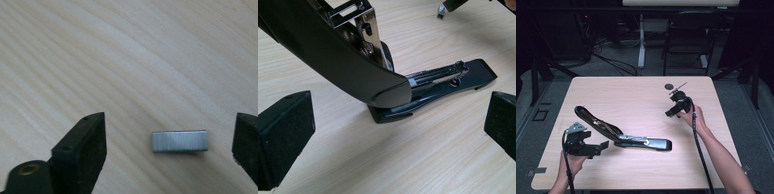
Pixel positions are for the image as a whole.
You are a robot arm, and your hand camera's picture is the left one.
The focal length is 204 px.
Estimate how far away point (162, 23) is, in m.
0.149
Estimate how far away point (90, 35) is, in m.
0.152
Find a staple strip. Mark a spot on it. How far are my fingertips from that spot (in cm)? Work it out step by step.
Where the fingertips would meet: pixel (168, 128), depth ≈ 11.2 cm
Staple strip: pixel (179, 140), depth ≈ 12.6 cm
Forward = object depth - fingertip depth = 12.6 - 11.2 = 1.4 cm
Right of the fingertips ≈ 0.8 cm
Down from the fingertips ≈ 0.9 cm
Total distance = sqrt(forward^2 + right^2 + down^2) = sqrt(1.4^2 + 0.8^2 + 0.9^2) = 1.8 cm
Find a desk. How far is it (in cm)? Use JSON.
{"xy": [95, 56], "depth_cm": 14.9}
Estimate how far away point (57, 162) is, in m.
0.063
